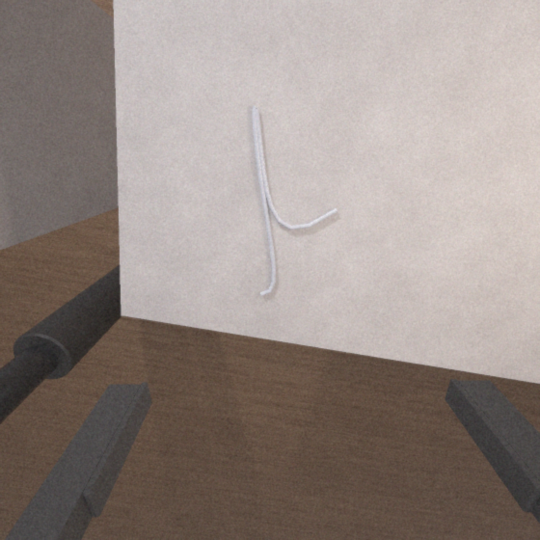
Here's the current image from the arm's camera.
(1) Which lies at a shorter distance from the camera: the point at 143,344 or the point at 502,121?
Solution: It looks like the point at 502,121 is nearer.
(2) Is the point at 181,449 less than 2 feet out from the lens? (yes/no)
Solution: No
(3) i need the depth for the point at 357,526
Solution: Somewhere near 6.0 feet.
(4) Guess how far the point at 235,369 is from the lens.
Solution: Around 4.5 feet.
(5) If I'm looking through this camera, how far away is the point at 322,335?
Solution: The point at 322,335 sits about 1.5 feet away.
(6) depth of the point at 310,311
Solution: Depth: 1.4 feet.
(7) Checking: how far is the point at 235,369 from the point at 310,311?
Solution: That's roughly 3.5 feet.
